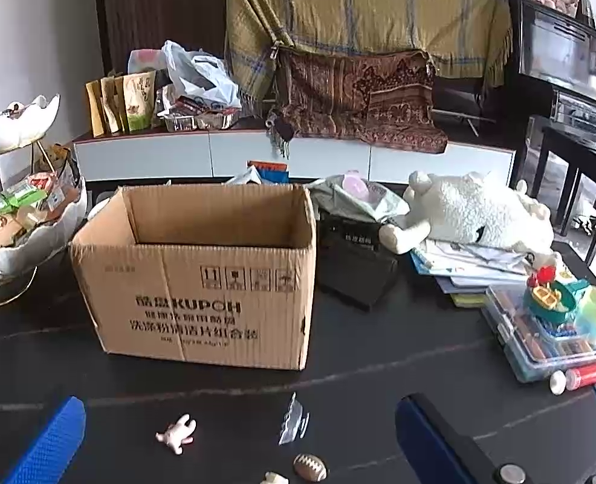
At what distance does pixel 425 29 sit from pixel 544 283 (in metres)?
1.382

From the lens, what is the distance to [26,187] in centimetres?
46.7

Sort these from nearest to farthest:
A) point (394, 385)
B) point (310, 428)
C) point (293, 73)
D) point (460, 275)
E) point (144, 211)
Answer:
point (310, 428) < point (394, 385) < point (144, 211) < point (460, 275) < point (293, 73)

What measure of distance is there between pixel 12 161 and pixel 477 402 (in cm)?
301.6

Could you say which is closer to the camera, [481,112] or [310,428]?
[310,428]

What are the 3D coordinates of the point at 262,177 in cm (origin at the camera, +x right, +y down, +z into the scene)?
(-5.6, -10.4, 59.0)

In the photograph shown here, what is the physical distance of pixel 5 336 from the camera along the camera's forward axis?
0.389 m

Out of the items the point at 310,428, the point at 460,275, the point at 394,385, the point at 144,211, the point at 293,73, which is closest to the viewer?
the point at 310,428

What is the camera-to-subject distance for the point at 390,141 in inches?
56.01

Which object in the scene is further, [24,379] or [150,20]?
[150,20]

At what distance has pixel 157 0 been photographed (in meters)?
1.466

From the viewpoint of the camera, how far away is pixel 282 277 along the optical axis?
1.039 feet

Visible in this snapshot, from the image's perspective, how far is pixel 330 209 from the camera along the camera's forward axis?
555 millimetres

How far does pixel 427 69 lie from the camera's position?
4.743 feet

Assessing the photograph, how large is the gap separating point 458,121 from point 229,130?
41.70 inches

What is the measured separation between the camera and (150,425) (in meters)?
0.310

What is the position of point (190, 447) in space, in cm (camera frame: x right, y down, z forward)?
(-9.5, 19.0, 29.5)

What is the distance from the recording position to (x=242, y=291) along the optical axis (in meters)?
0.326

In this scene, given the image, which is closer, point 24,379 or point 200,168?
point 24,379

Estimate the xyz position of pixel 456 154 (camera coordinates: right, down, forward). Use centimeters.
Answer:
(66.3, -37.2, 142.3)

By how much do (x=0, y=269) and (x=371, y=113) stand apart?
1.545 m

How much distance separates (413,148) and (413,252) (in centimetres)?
100.1

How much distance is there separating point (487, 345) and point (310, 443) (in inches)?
10.42
